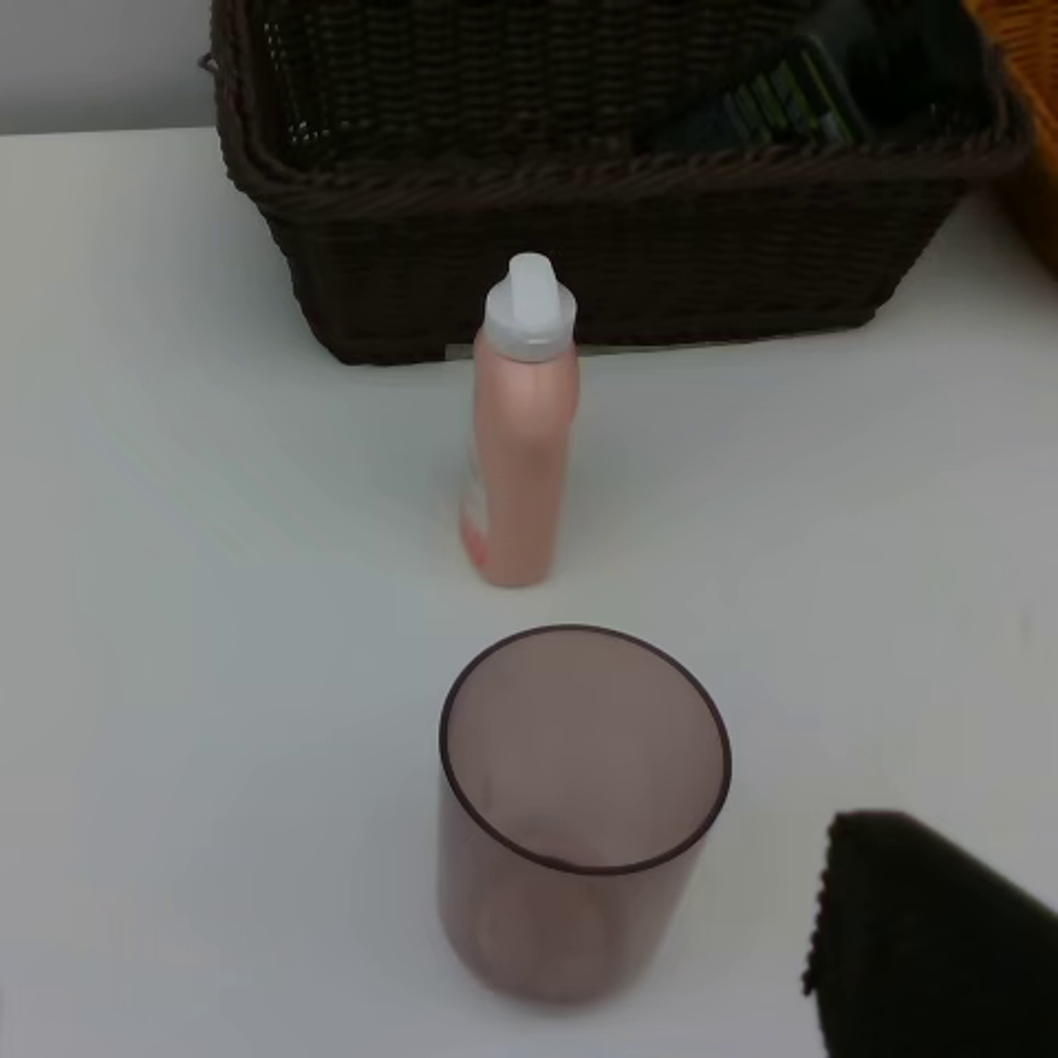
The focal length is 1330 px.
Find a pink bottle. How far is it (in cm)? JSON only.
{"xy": [525, 353], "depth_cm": 40.7}
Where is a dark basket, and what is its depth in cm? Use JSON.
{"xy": [413, 142], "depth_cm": 62.5}
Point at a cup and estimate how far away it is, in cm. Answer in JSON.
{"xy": [585, 748], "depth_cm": 37.0}
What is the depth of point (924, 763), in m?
0.43
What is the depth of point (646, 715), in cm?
34.5
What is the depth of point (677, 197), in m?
0.47
